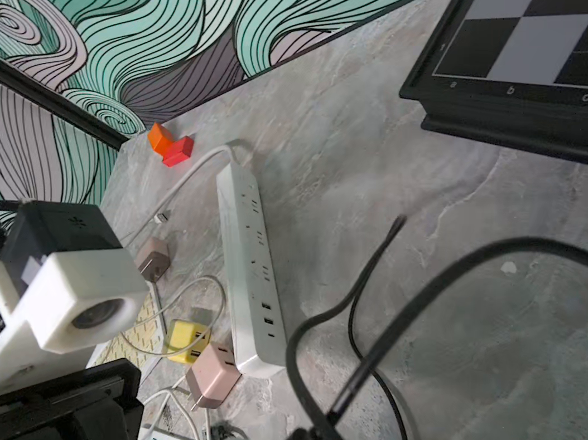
2.6 in wide hole, the white power strip @ 258,332 pass or not -> yes
